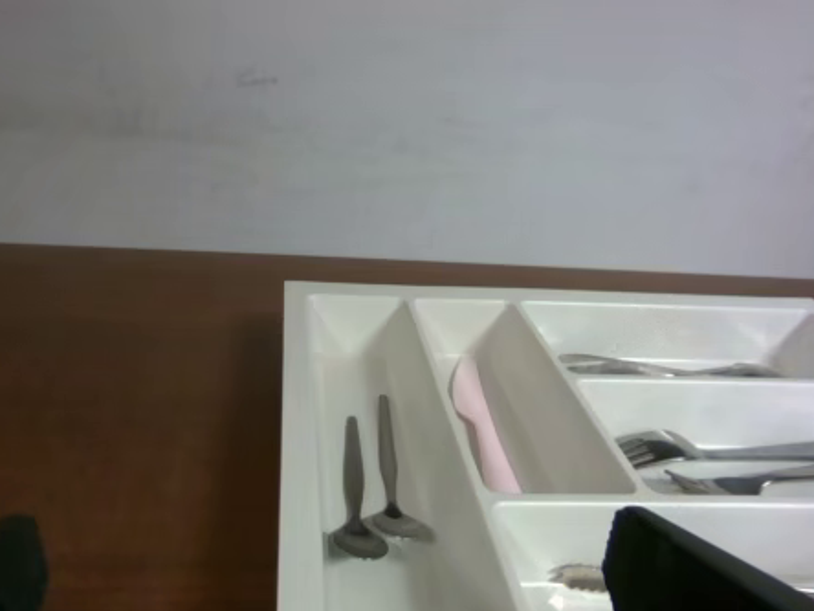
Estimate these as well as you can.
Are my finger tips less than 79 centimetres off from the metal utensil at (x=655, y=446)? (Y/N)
Y
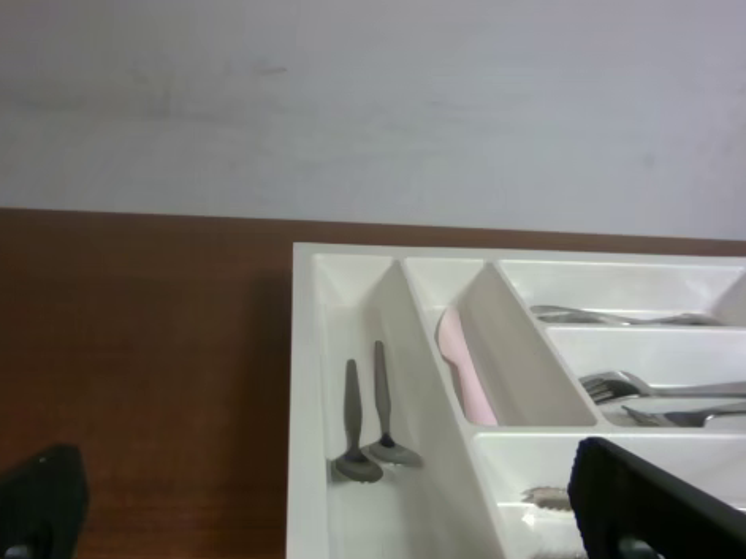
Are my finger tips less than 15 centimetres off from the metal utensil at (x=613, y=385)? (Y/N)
N
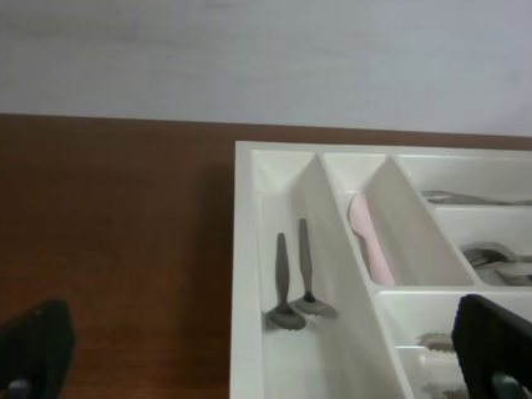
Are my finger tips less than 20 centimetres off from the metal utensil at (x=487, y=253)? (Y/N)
N
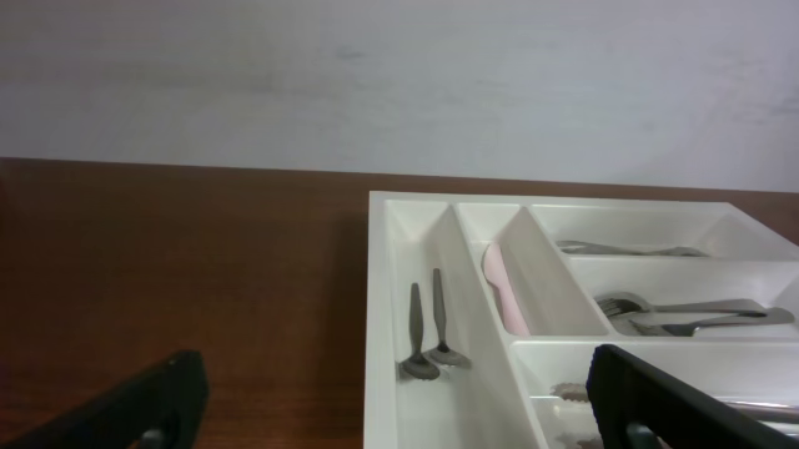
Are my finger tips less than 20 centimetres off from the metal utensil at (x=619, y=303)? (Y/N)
N
